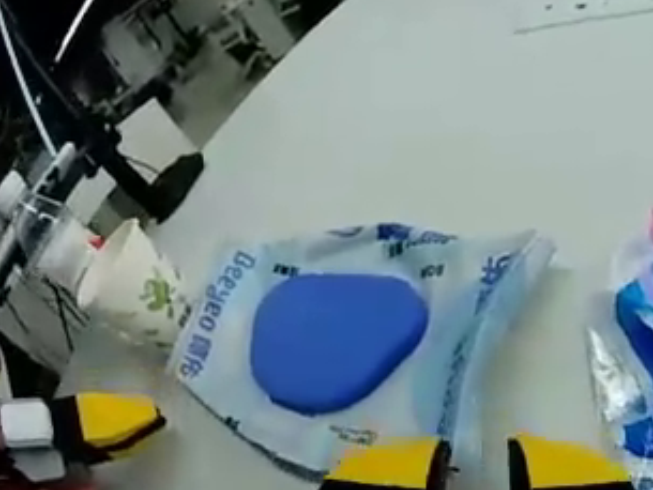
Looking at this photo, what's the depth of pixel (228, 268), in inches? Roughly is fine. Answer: 12
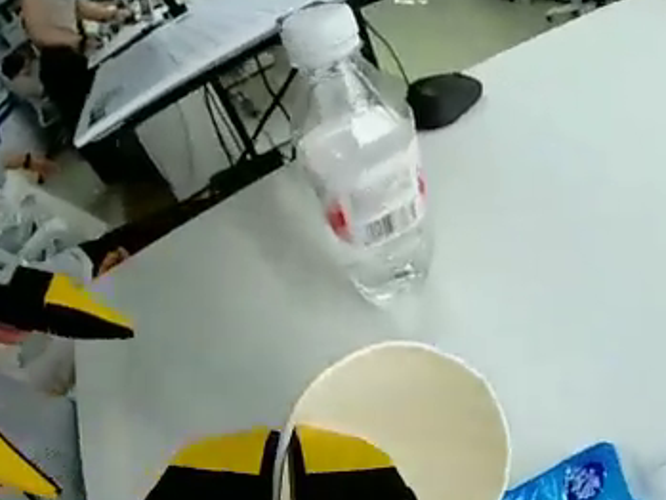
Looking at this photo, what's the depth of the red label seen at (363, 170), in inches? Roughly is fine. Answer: 7
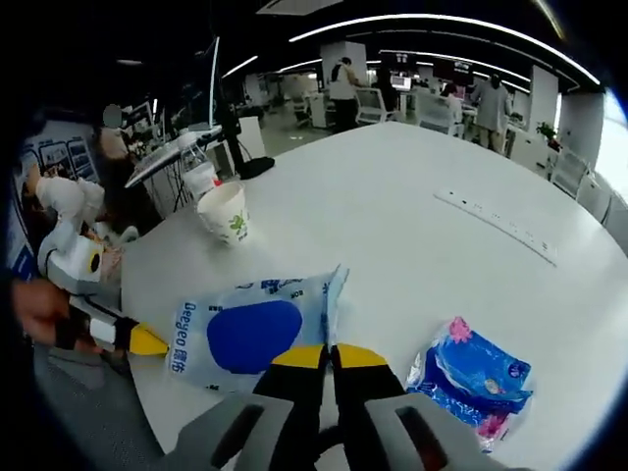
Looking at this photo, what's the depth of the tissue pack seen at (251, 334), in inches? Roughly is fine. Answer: 7
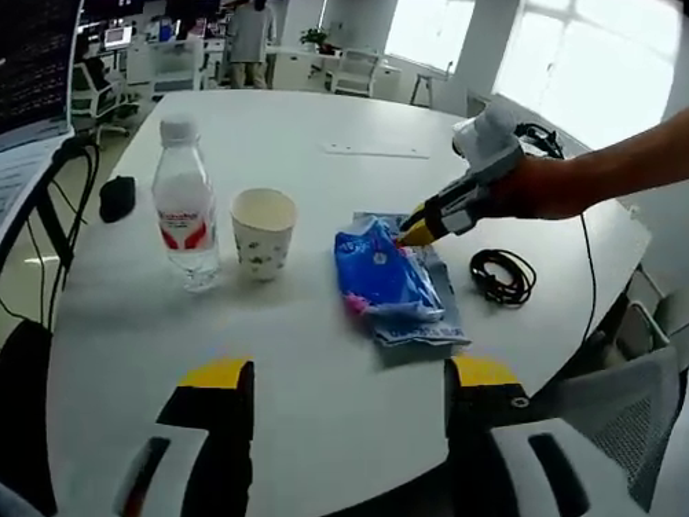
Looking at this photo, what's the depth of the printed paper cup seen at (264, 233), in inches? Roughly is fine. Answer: 10
